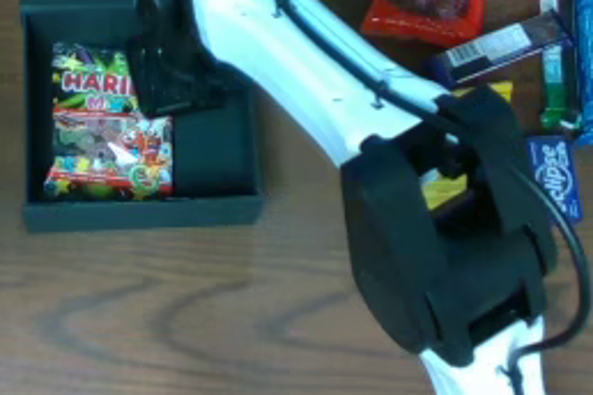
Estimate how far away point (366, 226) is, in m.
0.54
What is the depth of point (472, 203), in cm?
57.1
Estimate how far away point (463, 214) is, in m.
0.57
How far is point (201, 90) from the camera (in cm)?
82.2
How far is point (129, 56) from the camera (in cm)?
84.5
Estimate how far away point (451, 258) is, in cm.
53.7
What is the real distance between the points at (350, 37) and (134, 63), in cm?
28.1
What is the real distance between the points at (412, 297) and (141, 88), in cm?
35.5
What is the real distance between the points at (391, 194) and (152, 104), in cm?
34.3
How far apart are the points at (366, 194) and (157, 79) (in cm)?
34.5
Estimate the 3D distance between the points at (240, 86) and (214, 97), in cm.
2.3
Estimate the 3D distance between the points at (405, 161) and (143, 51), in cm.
36.1
